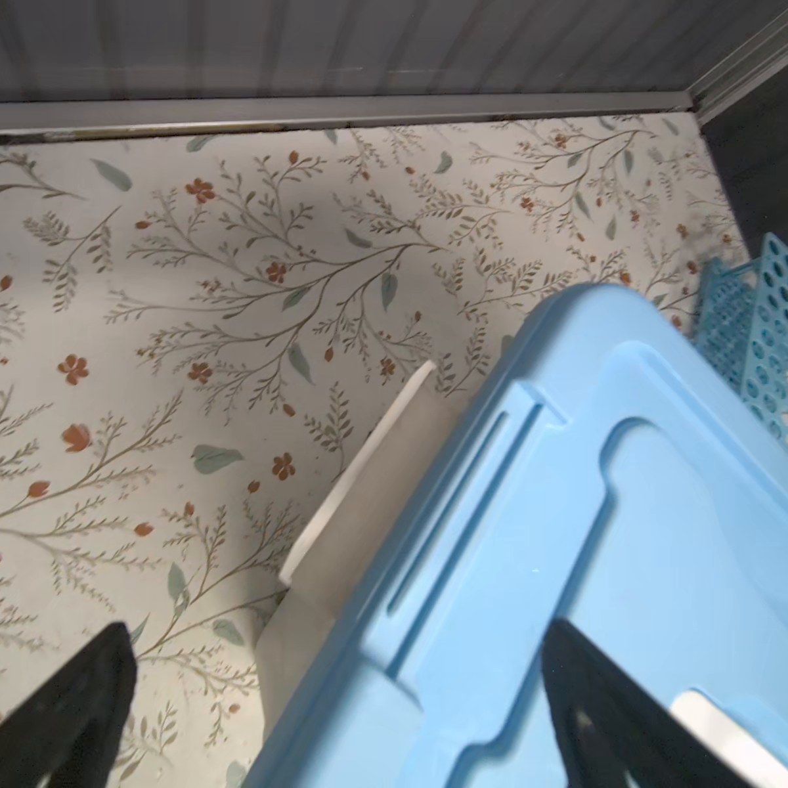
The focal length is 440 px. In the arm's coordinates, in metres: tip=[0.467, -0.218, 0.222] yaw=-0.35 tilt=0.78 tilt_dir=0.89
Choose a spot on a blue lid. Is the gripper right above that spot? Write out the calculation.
Blue lid: at (609, 502)
Going straight down, the gripper lands at: (235, 564)
Error right in the picture ≈ 0.110 m
Error up in the picture ≈ 0.029 m
Picture right, in the arm's axes = (cos(yaw), sin(yaw)) = (cos(-0.35), sin(-0.35)) = (0.939, -0.343)
Picture up, in the arm's axes = (-sin(yaw), cos(yaw)) = (0.343, 0.939)
Move = error right × picture right + error up × picture up = 0.110 × (0.939, -0.343) + 0.029 × (0.343, 0.939) = (0.113, -0.010) m
Target = tip + move = (0.467, -0.218) + (0.113, -0.010) = (0.580, -0.228) m
Distance to move = √(0.113² + (-0.010)²) = 0.113 m
Lined up (within 0.02 m)? 0.113 ≥ 0.02, so no
